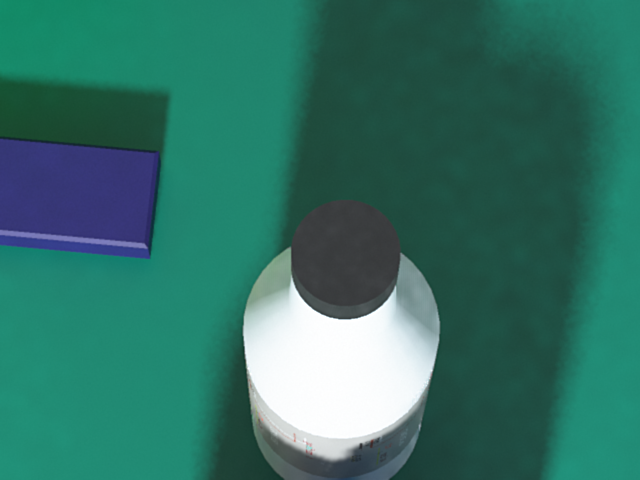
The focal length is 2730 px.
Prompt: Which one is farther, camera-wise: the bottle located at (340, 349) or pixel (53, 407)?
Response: Pixel (53, 407), I'd say.

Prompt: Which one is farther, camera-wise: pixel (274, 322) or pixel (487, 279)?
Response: Pixel (487, 279), I'd say.

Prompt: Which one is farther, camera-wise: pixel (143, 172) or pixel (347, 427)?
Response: Pixel (143, 172), I'd say.

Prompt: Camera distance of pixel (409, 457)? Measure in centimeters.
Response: Roughly 96.4 cm from the viewpoint.

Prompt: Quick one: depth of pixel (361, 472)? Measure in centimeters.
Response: 91.6 cm, roughly.

